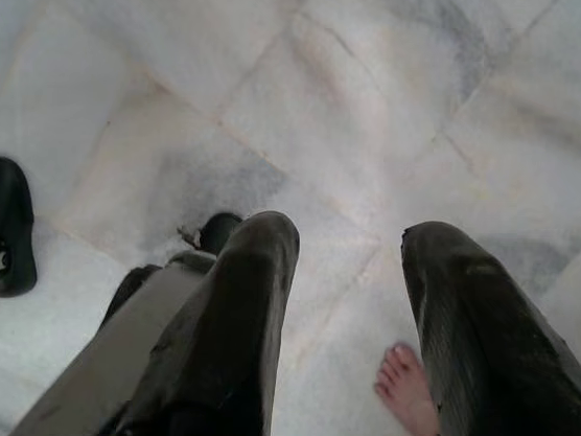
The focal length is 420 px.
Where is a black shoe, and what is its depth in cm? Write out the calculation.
Pixel: (2, 227)
Edges: (9, 159), (9, 296)
Size in pixels = 296 - 159 = 137 px
Real size ≈ 19.5 cm
Distance = focal length * real size / size in pixels = 420 * 19.5 / 137 = 59.8 cm
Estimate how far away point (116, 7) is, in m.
0.590
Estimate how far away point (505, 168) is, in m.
0.704
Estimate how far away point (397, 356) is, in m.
0.706
